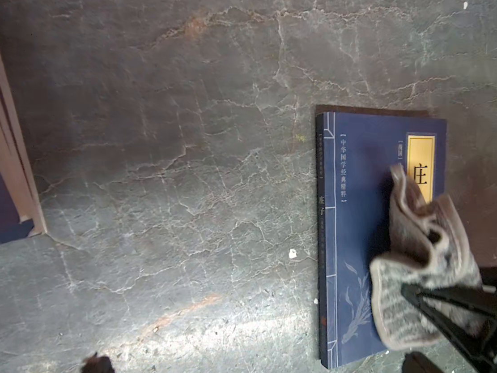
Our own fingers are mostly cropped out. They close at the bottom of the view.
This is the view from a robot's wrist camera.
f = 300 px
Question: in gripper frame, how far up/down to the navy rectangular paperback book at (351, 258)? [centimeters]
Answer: The up/down move of the end effector in its own frame that lines it up with the navy rectangular paperback book at (351, 258) is 6.0 cm down.

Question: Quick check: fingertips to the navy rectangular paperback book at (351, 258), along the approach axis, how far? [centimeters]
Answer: 13.2 cm.

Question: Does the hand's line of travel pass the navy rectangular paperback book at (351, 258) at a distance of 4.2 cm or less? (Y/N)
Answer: N

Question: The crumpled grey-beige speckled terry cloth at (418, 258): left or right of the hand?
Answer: Pretty sure it's right.

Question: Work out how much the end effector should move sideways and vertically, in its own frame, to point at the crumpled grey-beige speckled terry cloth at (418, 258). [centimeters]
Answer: The in-plane displacement from the gripper axis to the crumpled grey-beige speckled terry cloth at (418, 258) amounts to 11.7 cm right and 4.8 cm down.

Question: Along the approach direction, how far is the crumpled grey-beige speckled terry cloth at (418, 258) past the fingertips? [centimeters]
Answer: The crumpled grey-beige speckled terry cloth at (418, 258): 11.6 cm.

